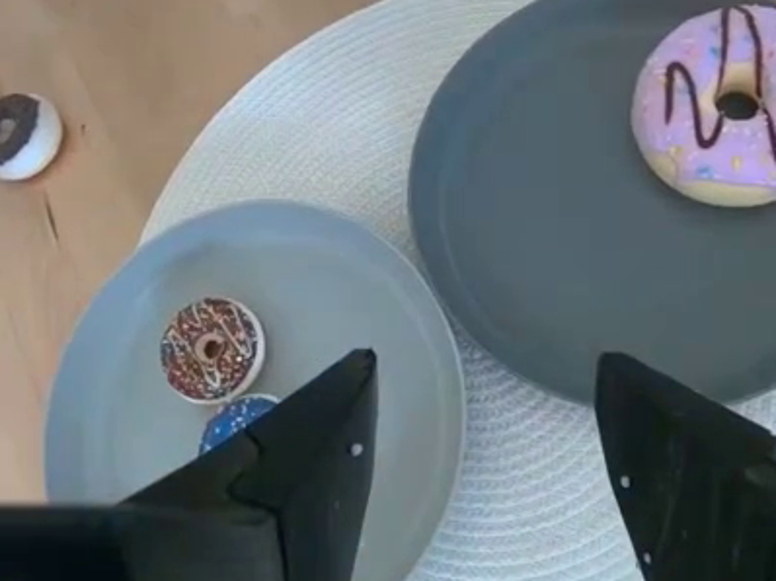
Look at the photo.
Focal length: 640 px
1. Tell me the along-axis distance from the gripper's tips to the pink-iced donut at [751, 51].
7 inches.
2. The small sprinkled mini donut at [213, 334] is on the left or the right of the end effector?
Left.
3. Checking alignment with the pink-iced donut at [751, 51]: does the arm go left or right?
Right.
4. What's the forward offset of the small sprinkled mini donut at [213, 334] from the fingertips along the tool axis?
6 inches.
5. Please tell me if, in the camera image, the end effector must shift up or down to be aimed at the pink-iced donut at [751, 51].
Up.
